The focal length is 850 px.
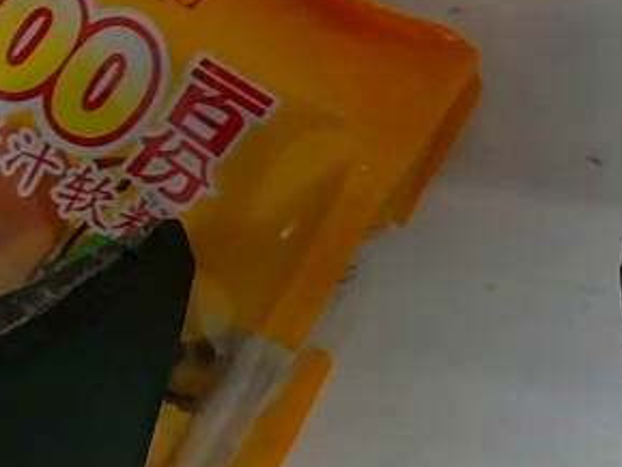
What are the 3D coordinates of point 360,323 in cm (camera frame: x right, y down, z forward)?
(1.4, 2.4, 23.3)

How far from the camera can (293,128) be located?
0.148m

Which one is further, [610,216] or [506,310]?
[506,310]

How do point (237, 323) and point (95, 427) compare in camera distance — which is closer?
point (95, 427)

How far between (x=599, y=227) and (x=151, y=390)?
0.362 feet

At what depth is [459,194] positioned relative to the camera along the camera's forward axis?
20.7 cm

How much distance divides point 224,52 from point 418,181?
0.246 feet

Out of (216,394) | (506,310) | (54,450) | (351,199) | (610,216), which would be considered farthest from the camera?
(506,310)

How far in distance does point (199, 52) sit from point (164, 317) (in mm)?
46

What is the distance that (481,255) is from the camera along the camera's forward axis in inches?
8.28

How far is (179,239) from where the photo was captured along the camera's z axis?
0.153 metres

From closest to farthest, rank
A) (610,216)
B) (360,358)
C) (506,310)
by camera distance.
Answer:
(610,216), (506,310), (360,358)

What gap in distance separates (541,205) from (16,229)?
0.375 ft

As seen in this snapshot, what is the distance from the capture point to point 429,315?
22.3cm

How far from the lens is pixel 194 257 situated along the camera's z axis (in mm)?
159

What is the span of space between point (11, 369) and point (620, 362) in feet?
0.505

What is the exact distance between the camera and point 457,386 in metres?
0.227

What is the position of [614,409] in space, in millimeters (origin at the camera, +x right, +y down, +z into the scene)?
(77, 45, 210)

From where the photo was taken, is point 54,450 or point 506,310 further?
point 506,310

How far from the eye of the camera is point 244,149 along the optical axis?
5.92 inches

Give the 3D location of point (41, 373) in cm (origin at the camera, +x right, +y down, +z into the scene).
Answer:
(-3.0, 1.6, 10.4)

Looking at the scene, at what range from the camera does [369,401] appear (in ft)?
0.792

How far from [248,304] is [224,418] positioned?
2.7 centimetres
